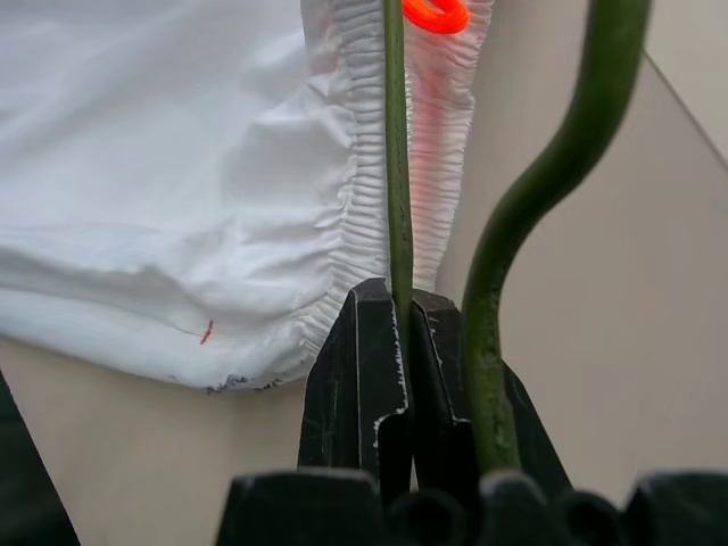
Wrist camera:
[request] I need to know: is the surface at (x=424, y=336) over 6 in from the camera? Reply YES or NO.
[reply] NO
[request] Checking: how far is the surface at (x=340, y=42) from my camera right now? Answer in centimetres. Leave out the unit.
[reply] 10.3
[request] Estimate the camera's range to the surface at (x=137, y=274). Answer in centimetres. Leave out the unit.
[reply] 15.3
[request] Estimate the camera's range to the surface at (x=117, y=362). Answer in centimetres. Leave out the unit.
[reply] 15.8
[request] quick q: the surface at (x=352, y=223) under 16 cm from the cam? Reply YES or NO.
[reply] YES
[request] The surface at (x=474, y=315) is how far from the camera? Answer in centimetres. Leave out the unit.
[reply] 6.0
